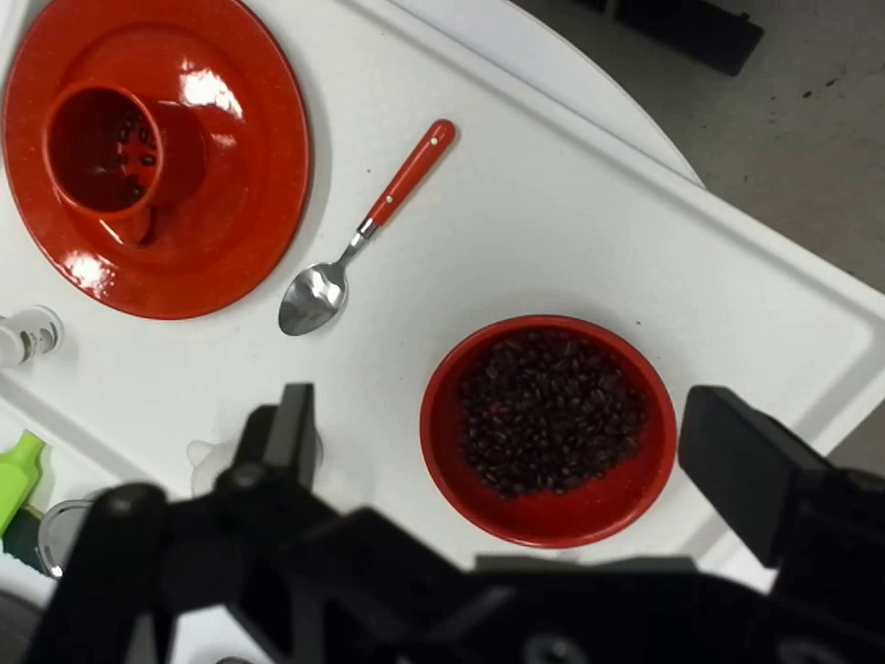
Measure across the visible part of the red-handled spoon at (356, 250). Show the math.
True span ≈ 19.0 cm
Opposite edges: (283, 332), (457, 139)
Span in the image = √((457 - 283)² + (332 - 139)²) = 260 px
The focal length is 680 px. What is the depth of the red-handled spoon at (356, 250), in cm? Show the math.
Distance = focal length × true span / span in the image = 680 × 19.0 / 260 = 49.7 cm
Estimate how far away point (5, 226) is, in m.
0.584
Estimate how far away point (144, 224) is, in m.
0.525
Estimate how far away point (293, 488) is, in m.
0.114
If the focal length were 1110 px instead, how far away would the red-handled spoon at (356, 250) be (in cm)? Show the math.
Distance = focal length × true span / span in the image = 1110 × 19.0 / 260 = 81.1 cm
